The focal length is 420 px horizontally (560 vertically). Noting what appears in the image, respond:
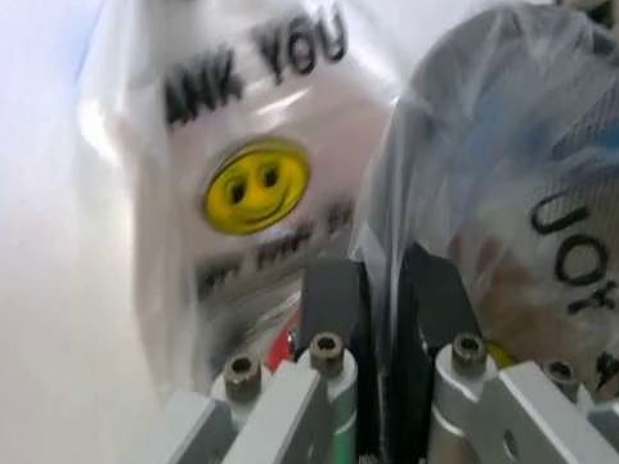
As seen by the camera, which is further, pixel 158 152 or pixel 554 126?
pixel 158 152

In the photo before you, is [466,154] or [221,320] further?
[221,320]

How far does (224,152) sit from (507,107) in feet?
1.027

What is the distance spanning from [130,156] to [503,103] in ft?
0.838

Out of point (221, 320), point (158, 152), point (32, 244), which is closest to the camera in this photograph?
point (158, 152)

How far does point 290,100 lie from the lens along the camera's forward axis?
1.315ft

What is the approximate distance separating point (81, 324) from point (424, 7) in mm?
457

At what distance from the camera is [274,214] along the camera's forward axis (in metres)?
0.436

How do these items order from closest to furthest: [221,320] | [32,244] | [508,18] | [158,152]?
1. [508,18]
2. [158,152]
3. [32,244]
4. [221,320]

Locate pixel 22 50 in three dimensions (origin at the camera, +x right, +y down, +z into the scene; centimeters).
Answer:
(-22.8, -10.8, 34.8)

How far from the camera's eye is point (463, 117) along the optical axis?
0.146 meters

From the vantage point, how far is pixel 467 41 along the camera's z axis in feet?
0.454

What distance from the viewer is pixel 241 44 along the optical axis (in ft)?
1.303

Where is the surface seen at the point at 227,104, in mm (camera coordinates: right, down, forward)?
(-79, -92, 413)

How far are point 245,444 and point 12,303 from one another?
405mm

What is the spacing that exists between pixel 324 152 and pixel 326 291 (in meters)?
0.320

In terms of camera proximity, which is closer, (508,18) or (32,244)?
(508,18)

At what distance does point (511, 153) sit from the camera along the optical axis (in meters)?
0.163

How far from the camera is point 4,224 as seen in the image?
1.208 feet

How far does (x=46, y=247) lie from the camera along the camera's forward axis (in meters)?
0.385

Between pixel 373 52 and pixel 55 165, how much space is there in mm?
293

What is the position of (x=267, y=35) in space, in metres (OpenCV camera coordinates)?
(-0.038, -0.134, 0.387)

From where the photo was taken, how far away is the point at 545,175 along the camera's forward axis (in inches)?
6.72
